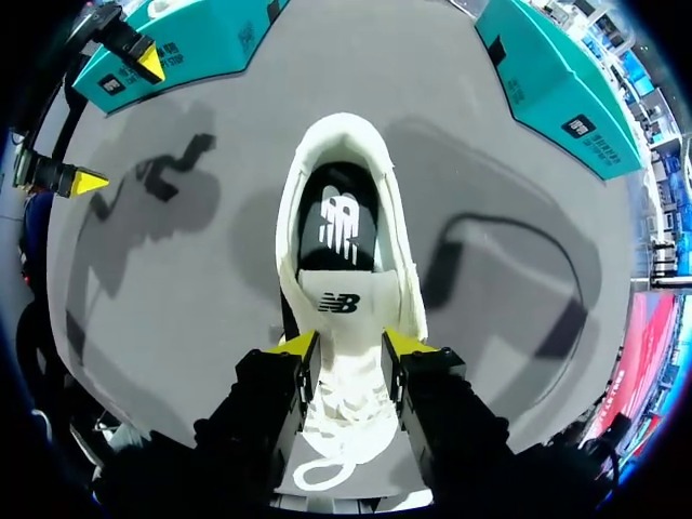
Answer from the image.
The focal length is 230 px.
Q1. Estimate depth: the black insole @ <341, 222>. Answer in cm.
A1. approximately 17.4 cm

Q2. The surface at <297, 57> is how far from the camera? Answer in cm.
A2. approximately 22.5 cm

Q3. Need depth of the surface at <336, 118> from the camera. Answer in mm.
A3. approximately 97 mm

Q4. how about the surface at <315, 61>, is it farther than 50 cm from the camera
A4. no

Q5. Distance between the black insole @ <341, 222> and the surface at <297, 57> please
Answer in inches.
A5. approximately 10.0 in

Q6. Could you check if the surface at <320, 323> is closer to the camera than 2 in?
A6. no

